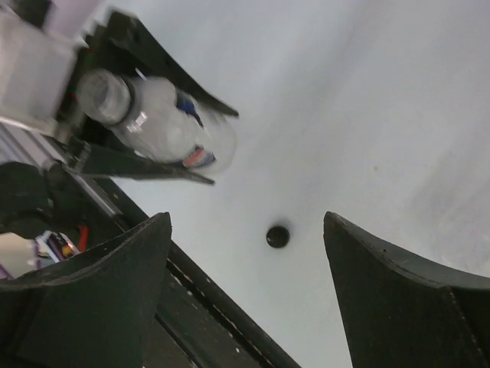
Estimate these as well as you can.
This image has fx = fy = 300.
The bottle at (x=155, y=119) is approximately 52 millimeters in width.
